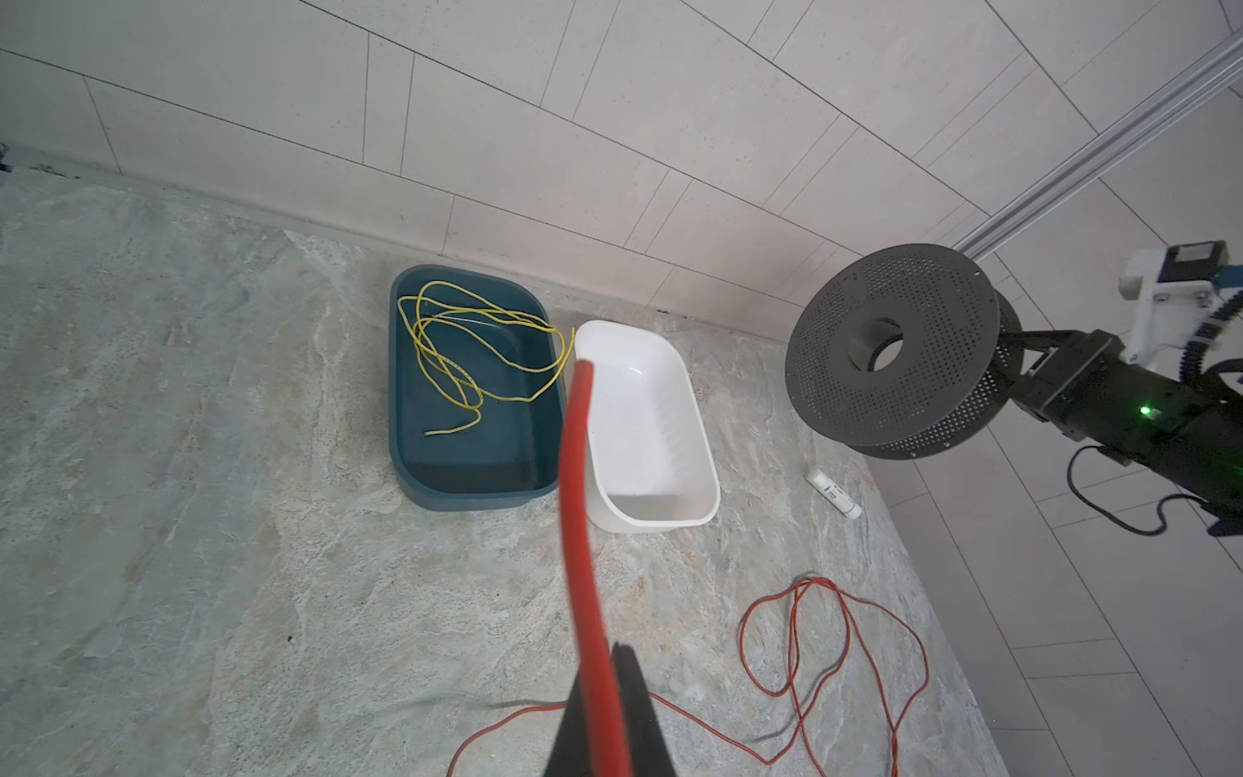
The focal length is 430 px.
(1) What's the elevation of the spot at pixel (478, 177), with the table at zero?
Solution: 9.7 cm
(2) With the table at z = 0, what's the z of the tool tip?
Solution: 31.9 cm
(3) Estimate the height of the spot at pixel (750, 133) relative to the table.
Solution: 26.1 cm
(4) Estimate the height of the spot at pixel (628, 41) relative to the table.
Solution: 27.7 cm
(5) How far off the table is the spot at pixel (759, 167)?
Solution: 23.5 cm
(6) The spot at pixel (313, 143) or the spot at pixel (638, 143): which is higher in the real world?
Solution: the spot at pixel (638, 143)
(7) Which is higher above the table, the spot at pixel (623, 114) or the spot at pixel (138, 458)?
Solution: the spot at pixel (623, 114)
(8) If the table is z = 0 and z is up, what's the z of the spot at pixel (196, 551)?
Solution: 0.0 cm
